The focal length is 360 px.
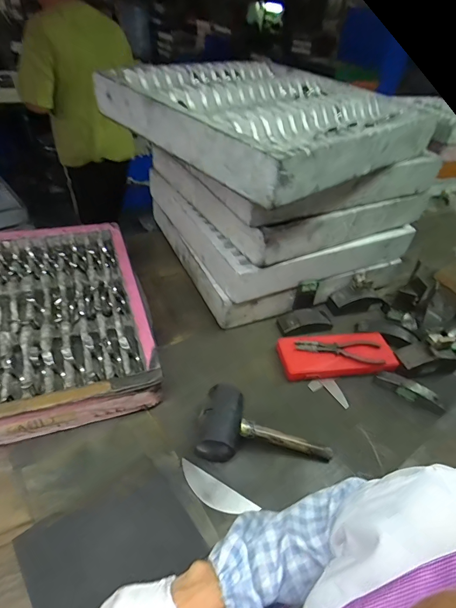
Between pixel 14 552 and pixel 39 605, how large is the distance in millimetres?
80

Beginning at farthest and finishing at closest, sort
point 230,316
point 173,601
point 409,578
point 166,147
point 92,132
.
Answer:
point 92,132, point 230,316, point 166,147, point 173,601, point 409,578

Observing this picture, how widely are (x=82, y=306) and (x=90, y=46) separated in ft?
3.961

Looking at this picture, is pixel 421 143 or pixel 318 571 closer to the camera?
pixel 318 571

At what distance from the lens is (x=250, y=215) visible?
66.3 cm

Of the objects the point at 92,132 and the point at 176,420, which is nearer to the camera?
the point at 176,420

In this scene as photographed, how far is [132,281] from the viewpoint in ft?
2.655

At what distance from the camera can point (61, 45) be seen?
4.363 ft

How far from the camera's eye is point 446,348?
797 mm

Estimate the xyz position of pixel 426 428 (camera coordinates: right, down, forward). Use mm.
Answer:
(402, 252, 729)

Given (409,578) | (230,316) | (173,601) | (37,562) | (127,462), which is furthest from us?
(230,316)

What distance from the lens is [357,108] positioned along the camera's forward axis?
77.8 centimetres

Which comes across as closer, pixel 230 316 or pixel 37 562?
pixel 37 562

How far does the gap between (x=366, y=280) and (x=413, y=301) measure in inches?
5.02

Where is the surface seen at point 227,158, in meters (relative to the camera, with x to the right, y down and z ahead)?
(-0.001, -0.226, 0.562)

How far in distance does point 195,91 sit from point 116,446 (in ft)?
2.234

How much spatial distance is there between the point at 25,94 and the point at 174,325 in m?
1.249

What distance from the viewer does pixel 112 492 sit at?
554 millimetres

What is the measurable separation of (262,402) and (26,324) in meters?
0.506

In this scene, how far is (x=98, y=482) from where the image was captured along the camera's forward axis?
563 millimetres

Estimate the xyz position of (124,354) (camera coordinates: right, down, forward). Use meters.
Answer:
(-0.201, 0.098, 0.702)

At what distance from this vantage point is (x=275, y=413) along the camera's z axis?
72.1 centimetres

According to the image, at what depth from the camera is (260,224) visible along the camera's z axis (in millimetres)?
686
